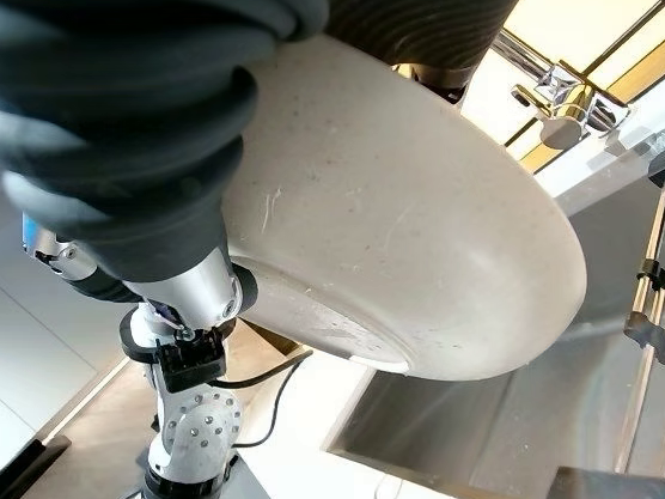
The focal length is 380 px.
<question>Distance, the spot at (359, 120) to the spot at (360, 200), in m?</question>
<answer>0.021</answer>
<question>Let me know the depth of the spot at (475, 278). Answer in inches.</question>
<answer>4.4</answer>
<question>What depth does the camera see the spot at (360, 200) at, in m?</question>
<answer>0.098</answer>
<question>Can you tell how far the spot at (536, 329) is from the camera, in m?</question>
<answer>0.126</answer>
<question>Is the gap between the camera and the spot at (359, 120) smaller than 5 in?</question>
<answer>Yep</answer>
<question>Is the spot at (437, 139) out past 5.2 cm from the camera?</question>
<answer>Yep</answer>
